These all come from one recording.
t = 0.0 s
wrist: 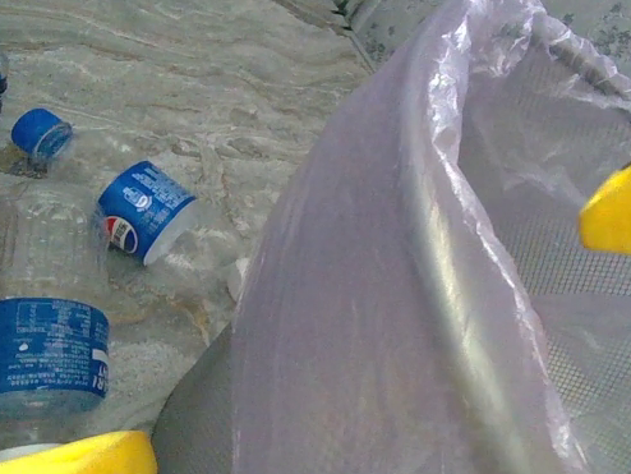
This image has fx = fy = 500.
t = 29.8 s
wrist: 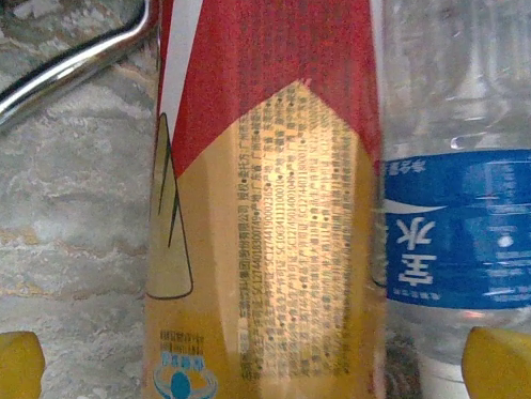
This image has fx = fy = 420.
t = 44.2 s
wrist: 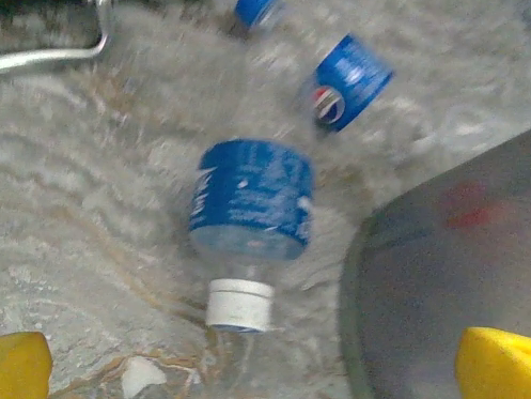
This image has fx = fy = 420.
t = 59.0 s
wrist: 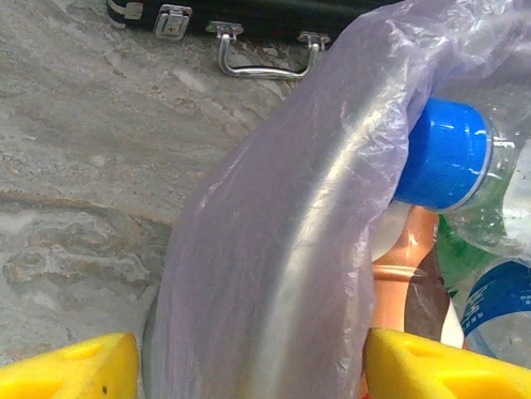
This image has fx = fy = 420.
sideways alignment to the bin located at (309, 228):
Right 1.0 cm.
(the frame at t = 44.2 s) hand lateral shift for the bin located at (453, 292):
Right 10.5 cm.
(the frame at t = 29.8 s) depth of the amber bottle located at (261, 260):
9.1 cm.
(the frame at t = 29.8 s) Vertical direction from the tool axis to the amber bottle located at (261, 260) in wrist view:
Up.
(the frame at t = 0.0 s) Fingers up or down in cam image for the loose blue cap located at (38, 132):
Up.
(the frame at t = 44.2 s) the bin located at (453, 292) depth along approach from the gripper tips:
10.4 cm.
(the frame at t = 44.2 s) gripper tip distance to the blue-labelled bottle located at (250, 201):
10.7 cm.
